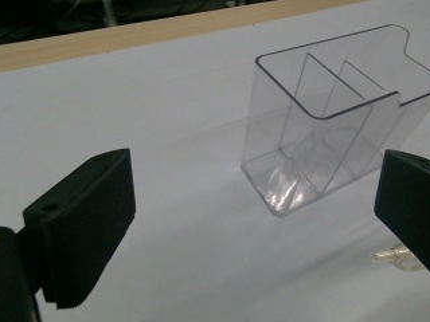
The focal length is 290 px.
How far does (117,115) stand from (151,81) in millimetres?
60

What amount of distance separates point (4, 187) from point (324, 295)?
0.812 feet

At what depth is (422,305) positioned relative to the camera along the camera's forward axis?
0.182 m

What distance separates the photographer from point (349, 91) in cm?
20.9

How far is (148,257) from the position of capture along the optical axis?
0.202 m

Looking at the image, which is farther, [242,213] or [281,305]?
[242,213]

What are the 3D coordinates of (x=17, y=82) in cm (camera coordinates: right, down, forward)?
(-20.1, -8.1, 31.3)

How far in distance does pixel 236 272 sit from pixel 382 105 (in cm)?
13.9

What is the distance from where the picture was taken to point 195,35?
0.382 m

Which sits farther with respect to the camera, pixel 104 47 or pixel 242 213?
pixel 104 47

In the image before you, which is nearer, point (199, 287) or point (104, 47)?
point (199, 287)

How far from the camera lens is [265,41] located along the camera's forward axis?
38.1cm

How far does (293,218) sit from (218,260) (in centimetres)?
6.6

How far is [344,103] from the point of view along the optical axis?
20.8 centimetres

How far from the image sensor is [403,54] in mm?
210

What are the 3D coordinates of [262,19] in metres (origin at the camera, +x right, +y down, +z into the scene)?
(0.076, -0.225, 0.456)

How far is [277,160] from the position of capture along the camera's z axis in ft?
0.622
